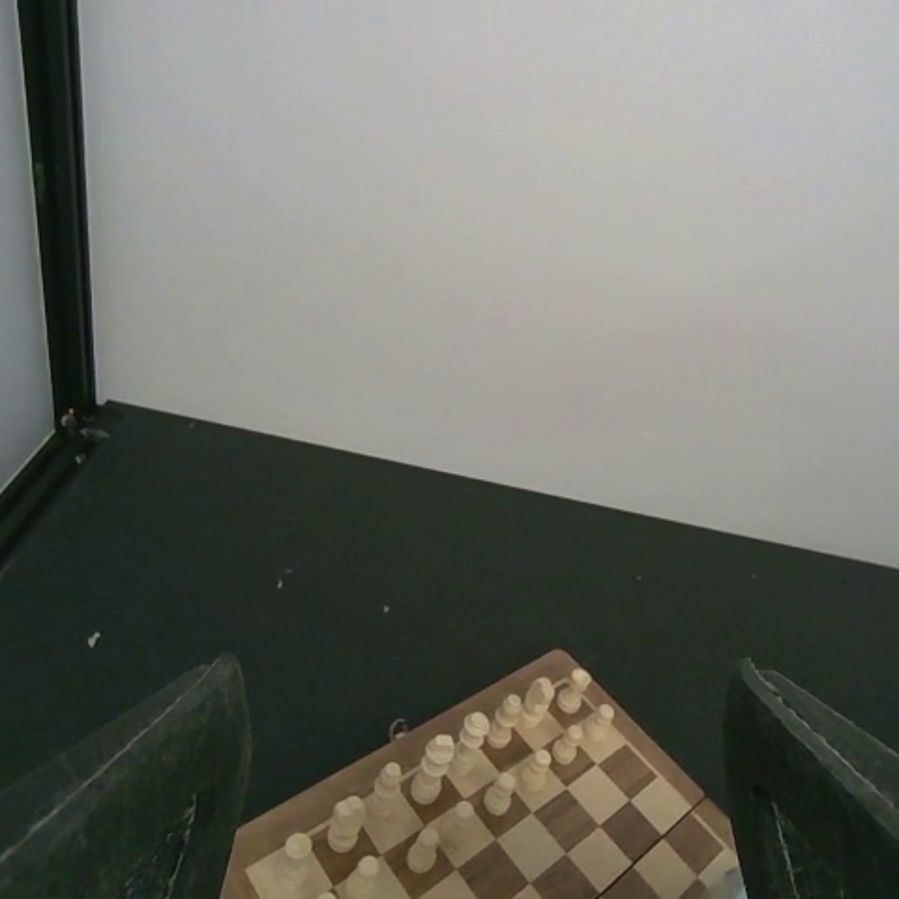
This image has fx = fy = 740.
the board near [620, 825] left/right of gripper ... right
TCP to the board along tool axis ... 23.9 cm
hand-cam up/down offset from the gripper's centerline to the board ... down: 33.2 cm
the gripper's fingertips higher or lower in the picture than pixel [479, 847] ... higher
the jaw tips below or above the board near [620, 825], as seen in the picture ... above
